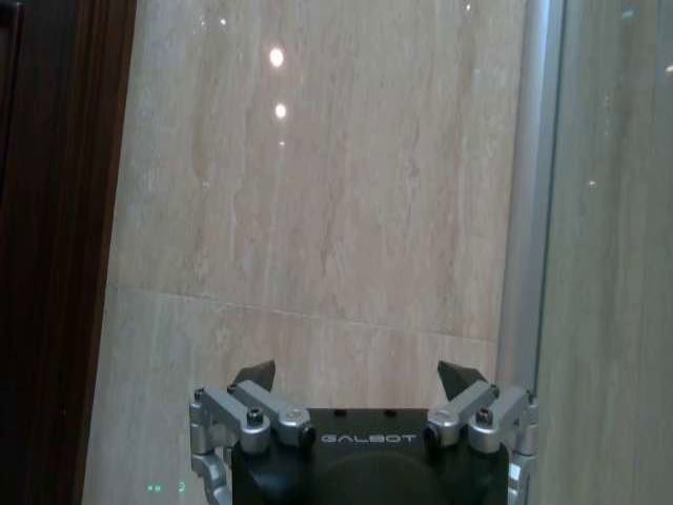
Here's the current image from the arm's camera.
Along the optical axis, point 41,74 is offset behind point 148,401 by 2.9 inches.
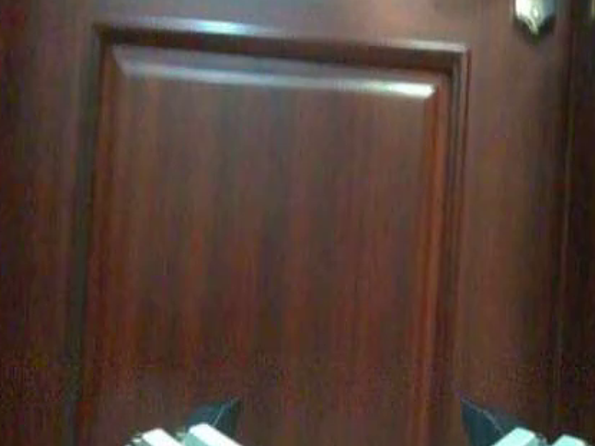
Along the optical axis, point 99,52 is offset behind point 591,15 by 4.0 inches.
